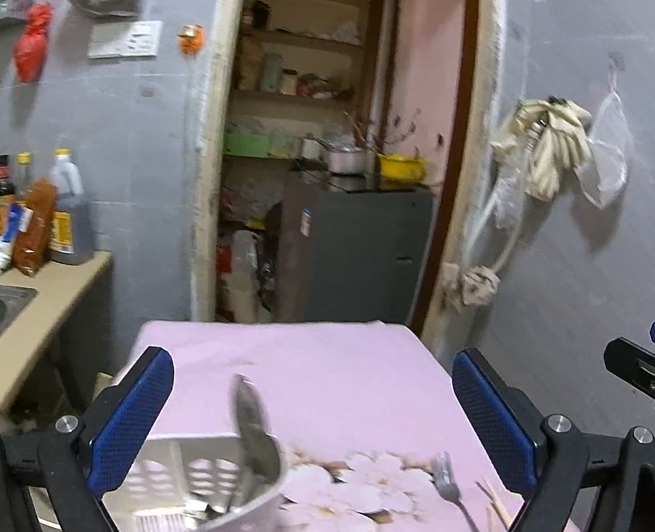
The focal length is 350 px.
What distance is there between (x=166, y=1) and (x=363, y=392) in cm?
86.5

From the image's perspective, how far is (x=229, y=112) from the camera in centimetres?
185.6

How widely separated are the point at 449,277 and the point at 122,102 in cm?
94.3

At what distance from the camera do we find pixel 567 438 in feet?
0.198

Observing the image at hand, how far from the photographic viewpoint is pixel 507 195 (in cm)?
77.3

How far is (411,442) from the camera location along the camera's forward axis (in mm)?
375

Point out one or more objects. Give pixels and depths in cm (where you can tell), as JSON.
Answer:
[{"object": "metal utensil", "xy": [254, 429], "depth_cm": 19.3}, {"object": "pink floral tablecloth", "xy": [319, 367], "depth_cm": 48.4}, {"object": "metal fork", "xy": [454, 491], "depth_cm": 30.2}, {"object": "white slotted basket", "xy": [212, 508], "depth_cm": 22.9}, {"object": "doorway", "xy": [347, 142]}]

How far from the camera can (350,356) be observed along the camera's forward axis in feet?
1.715

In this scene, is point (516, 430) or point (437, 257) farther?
point (437, 257)

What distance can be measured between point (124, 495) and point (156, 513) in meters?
0.041

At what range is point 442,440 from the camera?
380 millimetres

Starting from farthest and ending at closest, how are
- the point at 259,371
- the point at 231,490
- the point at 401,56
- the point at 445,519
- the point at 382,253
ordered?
the point at 401,56 > the point at 382,253 > the point at 259,371 > the point at 445,519 > the point at 231,490

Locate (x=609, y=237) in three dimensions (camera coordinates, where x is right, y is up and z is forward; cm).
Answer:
(63.3, 5.6, 58.3)

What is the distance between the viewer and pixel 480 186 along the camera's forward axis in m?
0.898

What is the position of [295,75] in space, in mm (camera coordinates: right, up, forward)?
(-181, 1139, 1851)

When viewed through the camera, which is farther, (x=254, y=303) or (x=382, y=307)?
(x=254, y=303)

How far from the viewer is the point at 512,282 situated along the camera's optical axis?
0.905m

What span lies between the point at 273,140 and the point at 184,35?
140.2cm
